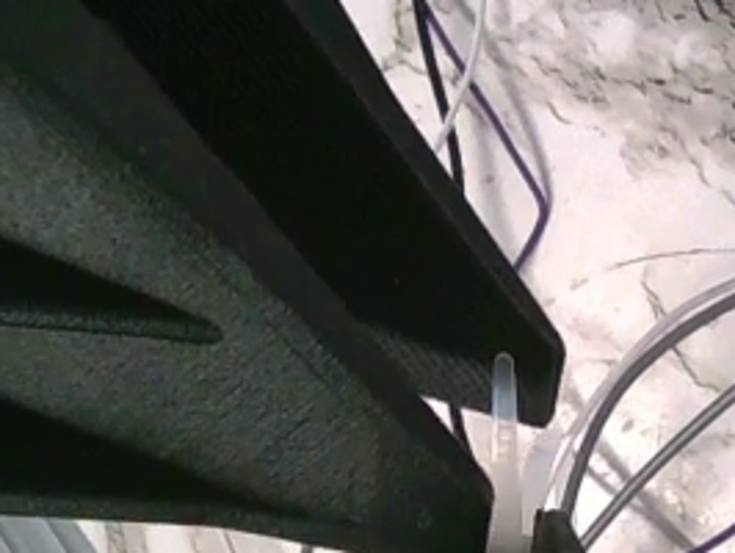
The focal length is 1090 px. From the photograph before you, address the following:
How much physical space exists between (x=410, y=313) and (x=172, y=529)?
0.782 ft

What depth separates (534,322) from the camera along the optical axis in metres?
0.135

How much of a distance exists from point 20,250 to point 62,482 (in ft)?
0.083

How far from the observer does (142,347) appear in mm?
112

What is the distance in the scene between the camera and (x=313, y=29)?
0.130 m

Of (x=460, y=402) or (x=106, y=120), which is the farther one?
(x=460, y=402)

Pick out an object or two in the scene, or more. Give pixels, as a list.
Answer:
- thin white zip tie (512, 482)

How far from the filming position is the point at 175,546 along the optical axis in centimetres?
35.2

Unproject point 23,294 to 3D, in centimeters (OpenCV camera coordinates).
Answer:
(-3.2, 0.2, 10.8)

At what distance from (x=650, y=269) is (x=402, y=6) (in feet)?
0.317

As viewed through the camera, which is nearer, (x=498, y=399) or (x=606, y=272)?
(x=498, y=399)

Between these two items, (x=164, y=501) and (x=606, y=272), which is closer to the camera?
(x=164, y=501)

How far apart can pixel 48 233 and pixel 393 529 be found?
0.045 m

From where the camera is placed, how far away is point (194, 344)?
11.0 centimetres

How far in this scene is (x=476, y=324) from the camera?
13.5 cm

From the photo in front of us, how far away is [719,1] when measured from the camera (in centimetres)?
21.6

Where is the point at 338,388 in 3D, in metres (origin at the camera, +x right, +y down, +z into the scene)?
(-0.003, 0.011, 0.107)

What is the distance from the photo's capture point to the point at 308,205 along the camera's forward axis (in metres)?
0.137
